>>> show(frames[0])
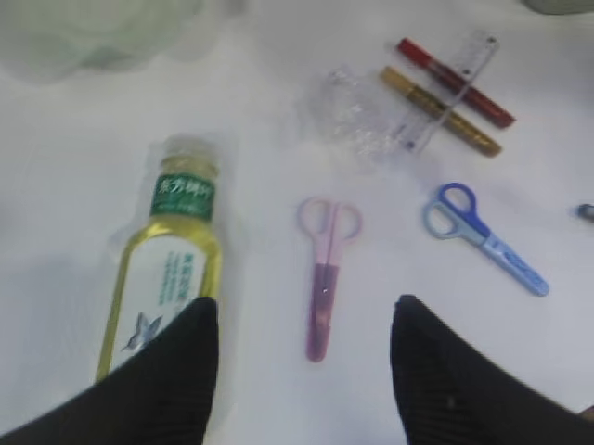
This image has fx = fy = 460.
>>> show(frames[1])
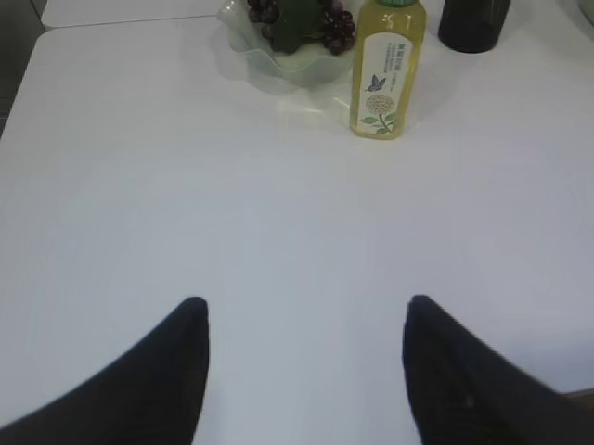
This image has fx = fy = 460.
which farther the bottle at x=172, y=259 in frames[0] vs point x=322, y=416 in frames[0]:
Point x=322, y=416 in frames[0].
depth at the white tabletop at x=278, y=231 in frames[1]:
43.1 centimeters.
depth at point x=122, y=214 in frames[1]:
44.6 centimeters.
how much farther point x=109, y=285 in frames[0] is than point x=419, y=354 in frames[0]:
21.9 centimeters.
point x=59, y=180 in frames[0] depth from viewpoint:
33.1 centimeters.
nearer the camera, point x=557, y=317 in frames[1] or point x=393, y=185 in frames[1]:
Point x=557, y=317 in frames[1].
